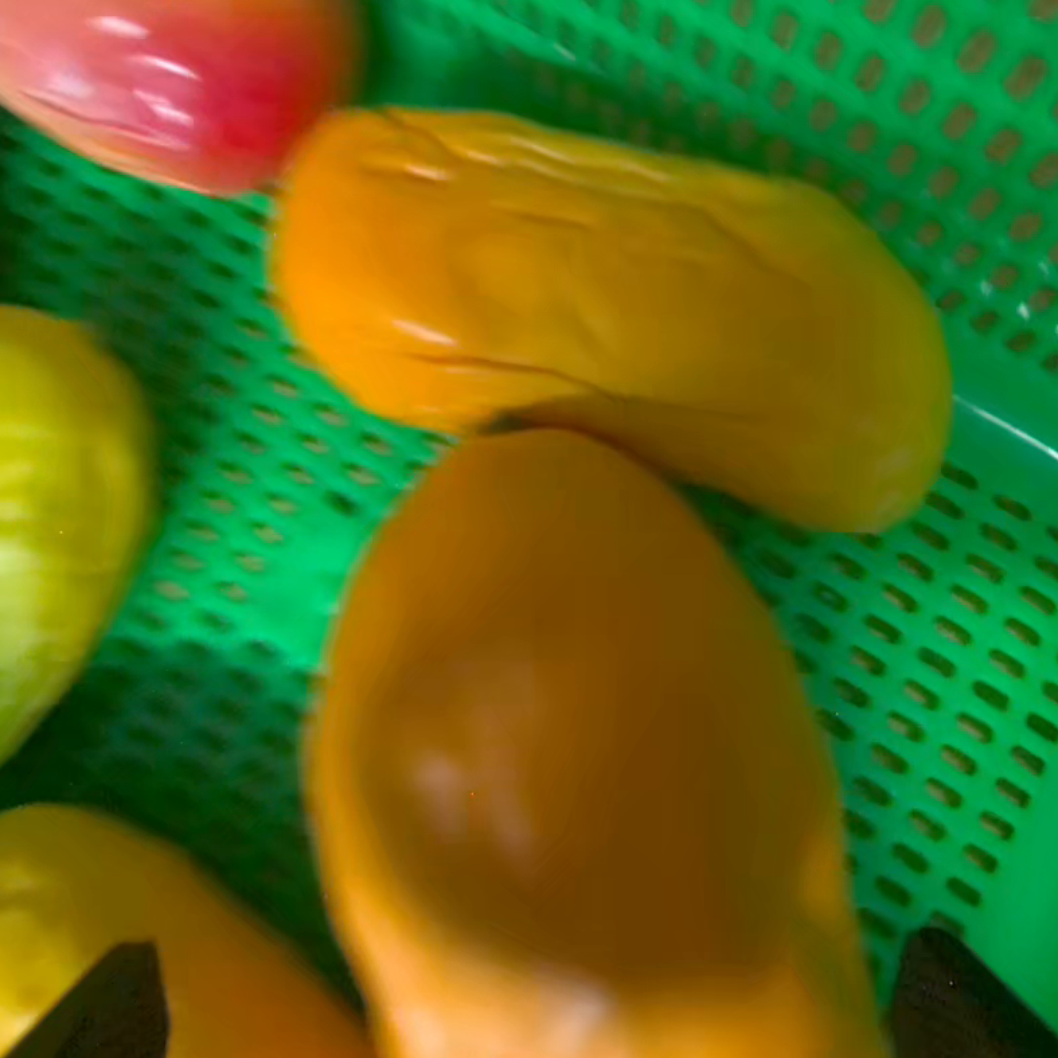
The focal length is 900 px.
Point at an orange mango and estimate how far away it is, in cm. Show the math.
Pixel: (565, 761)
Edge pixels: (343, 945), (840, 833)
Apparent span = √((840 − 343)² + (945 − 833)²) = 509 px
Physical span ≈ 6.8 cm
Depth = focal length × physical span / apparent span = 900 × 6.8 / 509 = 12.0 cm
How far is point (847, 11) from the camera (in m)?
0.123
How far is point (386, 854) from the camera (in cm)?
11.2
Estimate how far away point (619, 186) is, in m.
0.139
